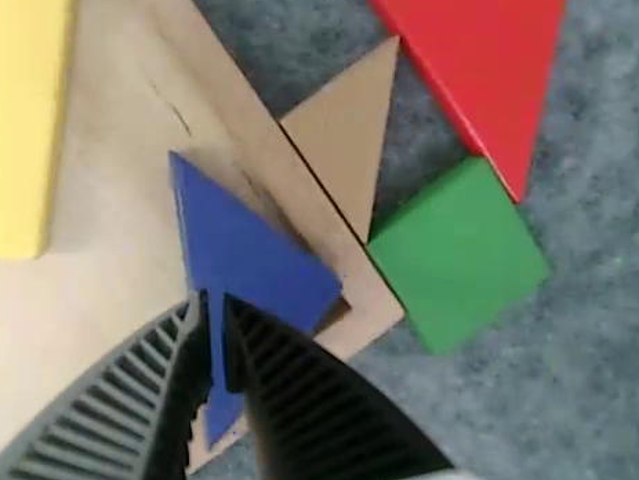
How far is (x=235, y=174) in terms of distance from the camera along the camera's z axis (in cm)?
14.9

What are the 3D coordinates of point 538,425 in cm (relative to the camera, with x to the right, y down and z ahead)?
(5.9, 5.0, 17.3)

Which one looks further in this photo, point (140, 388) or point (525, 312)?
point (525, 312)

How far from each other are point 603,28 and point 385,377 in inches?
4.04

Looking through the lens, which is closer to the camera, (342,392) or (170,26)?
(342,392)

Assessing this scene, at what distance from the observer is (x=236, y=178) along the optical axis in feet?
0.489

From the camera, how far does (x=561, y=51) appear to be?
0.519ft

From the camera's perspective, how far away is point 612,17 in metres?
0.159

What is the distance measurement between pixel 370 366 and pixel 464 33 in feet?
0.276

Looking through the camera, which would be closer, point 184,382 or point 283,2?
point 184,382

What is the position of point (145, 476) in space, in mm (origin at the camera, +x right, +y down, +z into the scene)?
(-22, 31, 80)

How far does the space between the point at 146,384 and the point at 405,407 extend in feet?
0.287

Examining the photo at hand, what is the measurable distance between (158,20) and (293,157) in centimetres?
4.4

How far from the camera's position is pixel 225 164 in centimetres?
14.8

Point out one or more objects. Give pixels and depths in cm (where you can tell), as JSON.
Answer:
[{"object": "blue triangle", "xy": [251, 254]}, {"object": "square wooden tray", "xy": [182, 33], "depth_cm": 14.1}, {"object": "red triangle", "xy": [478, 6], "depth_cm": 14.5}, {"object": "tan triangle", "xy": [349, 130], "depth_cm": 15.1}, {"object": "green square", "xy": [457, 254], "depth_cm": 15.8}]

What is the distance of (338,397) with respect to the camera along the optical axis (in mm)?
97

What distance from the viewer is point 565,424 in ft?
0.571

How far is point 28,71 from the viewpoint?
5.08 inches
